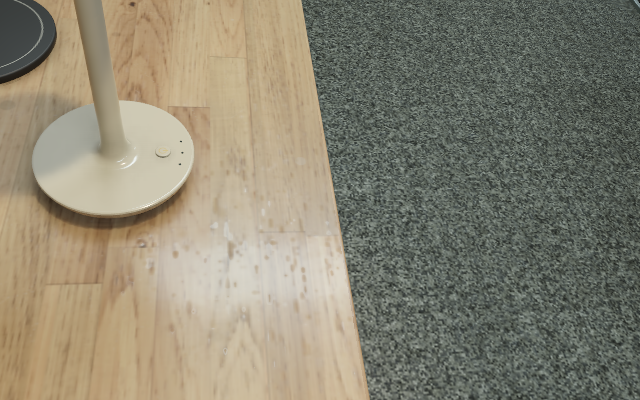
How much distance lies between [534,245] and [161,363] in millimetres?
1518

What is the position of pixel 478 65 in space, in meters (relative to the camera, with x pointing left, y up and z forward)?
(-0.622, 0.528, 2.268)

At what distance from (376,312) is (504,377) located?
0.356 meters

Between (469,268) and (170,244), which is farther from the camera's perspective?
(469,268)

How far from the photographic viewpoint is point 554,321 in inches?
62.25

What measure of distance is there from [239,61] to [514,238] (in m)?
1.313

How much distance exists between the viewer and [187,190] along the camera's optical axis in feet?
1.736

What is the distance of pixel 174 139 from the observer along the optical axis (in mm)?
534

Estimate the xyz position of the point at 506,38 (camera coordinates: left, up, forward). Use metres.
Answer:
(-0.780, 0.675, 2.416)

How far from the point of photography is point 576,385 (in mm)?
1471

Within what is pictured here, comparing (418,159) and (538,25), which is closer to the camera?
(418,159)

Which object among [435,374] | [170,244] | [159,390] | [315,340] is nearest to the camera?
[159,390]

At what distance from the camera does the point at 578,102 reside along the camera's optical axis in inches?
87.18

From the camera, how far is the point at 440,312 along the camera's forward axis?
5.070 ft

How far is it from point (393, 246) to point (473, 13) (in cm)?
134.0

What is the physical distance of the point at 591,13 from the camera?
8.692 ft

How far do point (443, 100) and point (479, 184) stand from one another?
0.398 meters

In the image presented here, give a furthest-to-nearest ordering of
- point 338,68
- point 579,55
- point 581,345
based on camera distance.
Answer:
point 579,55, point 338,68, point 581,345

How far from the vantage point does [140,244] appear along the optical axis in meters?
0.486

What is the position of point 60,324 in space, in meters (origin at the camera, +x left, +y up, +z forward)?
(0.195, -0.093, 0.433)

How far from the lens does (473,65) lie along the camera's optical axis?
2263 millimetres

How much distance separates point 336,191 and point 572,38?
4.724ft

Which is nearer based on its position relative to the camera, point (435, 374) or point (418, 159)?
point (435, 374)
